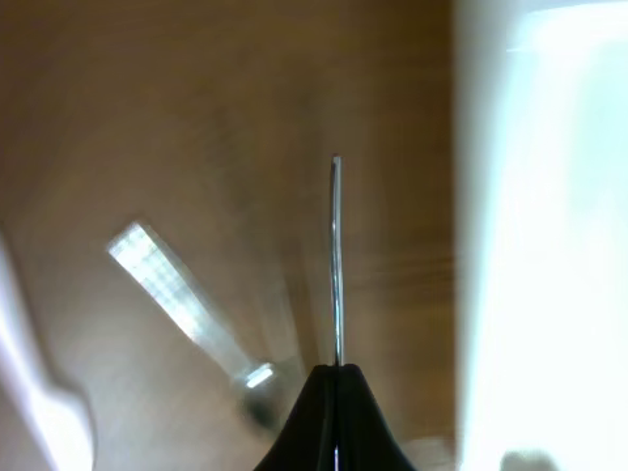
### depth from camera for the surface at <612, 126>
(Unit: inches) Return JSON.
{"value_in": 7.5}

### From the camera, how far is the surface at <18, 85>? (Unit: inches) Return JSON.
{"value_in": 7.0}

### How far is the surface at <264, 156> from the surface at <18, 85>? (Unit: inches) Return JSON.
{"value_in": 4.0}

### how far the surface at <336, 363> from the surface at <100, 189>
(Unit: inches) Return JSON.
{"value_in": 5.9}

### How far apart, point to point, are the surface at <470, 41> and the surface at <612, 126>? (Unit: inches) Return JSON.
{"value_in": 3.2}

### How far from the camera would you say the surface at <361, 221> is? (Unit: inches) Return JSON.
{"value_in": 8.2}

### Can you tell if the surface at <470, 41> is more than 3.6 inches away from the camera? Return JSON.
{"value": true}

